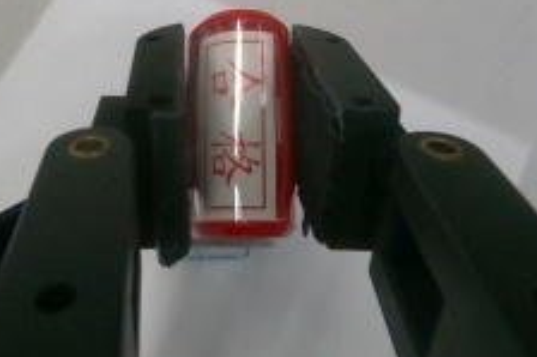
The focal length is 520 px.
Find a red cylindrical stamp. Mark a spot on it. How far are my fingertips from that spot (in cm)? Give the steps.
Where the fingertips would meet: pixel (224, 97), depth ≈ 10.8 cm
Red cylindrical stamp: pixel (238, 125), depth ≈ 10.3 cm
Ahead = object depth - fingertip depth = 10.3 - 10.8 = -0.5 cm
Right of the fingertips ≈ 0.3 cm
Down from the fingertips ≈ 0.6 cm
Distance = √(ahead² + right² + down²) = √((-0.5)² + 0.3² + 0.6²) = 0.8 cm
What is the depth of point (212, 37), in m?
0.109
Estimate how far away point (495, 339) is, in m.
0.052
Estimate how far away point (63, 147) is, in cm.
8.0
